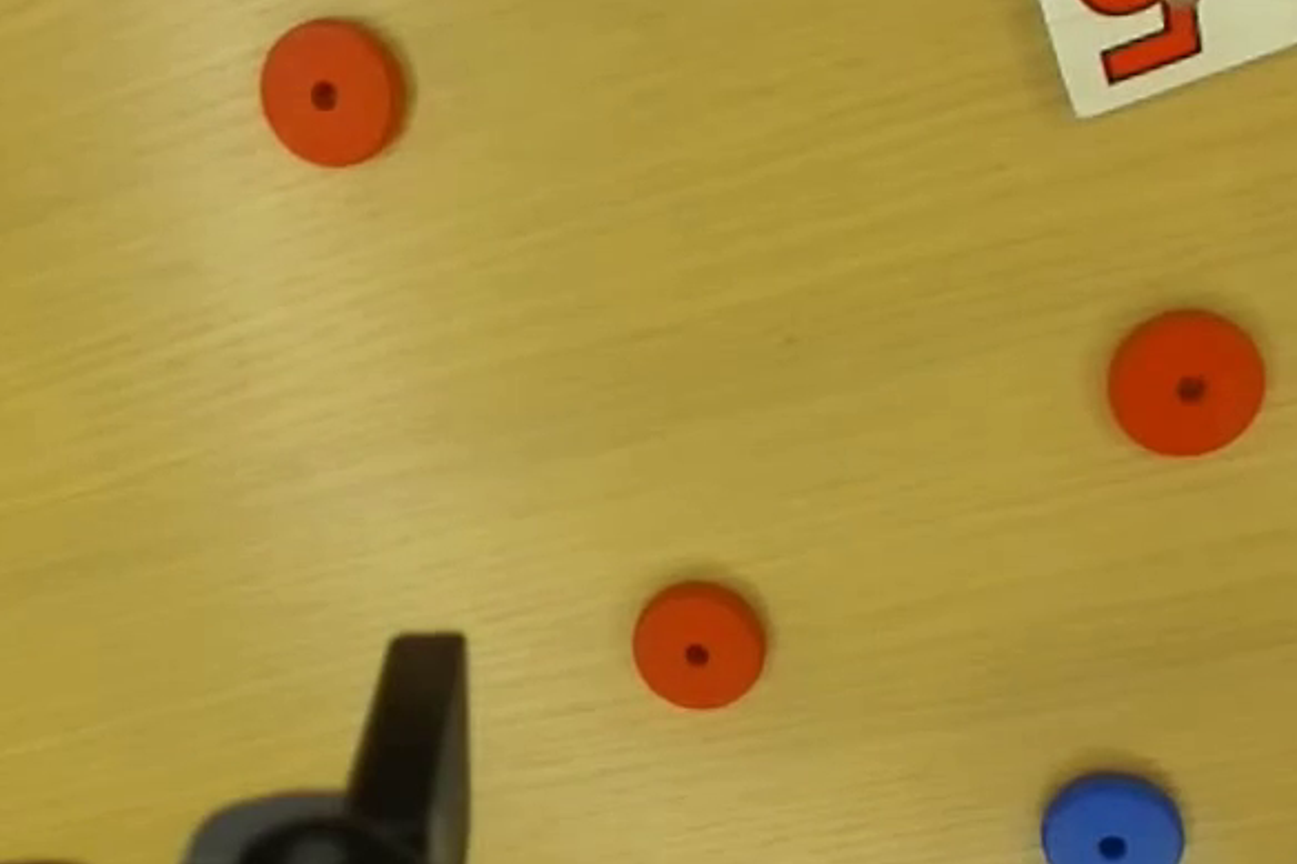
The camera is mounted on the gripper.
[request] If the wrist rolled 180 degrees so the camera is upside down, would the blue disc at <1113, 834> show up to the left or right of the orange disc at <334, 89>?
A. right
B. left
[reply] B
[request] Viewed upside down, would the blue disc at <1113, 834> look lower in the photo than the orange disc at <334, 89>?
A. no
B. yes
[reply] A
[request] An arrow drawn on the photo from the blue disc at <1113, 834> to the orange disc at <334, 89> points which way horizontally, left or right?
A. right
B. left
[reply] B
